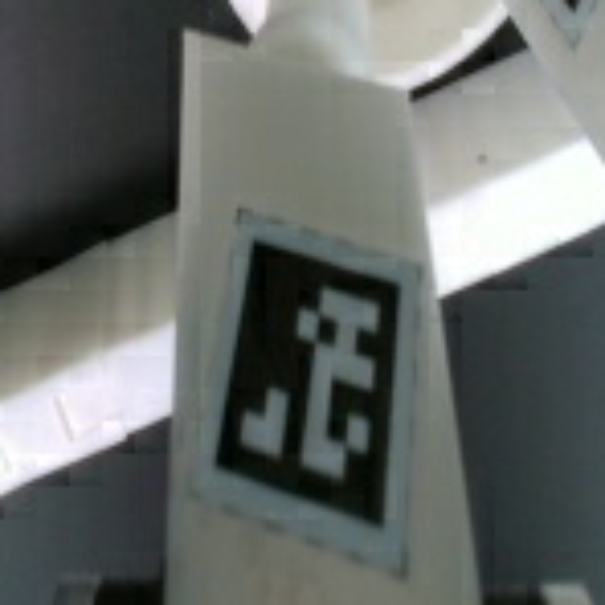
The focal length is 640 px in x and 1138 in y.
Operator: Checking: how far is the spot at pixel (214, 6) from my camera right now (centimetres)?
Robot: 17.9 cm
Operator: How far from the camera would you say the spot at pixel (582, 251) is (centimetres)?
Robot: 23.6 cm
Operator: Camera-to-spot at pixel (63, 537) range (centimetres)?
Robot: 24.9 cm
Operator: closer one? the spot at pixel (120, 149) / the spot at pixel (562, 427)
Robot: the spot at pixel (120, 149)
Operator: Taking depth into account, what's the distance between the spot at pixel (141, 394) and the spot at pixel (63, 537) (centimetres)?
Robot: 8.5 cm
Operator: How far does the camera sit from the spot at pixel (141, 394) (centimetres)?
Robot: 18.7 cm
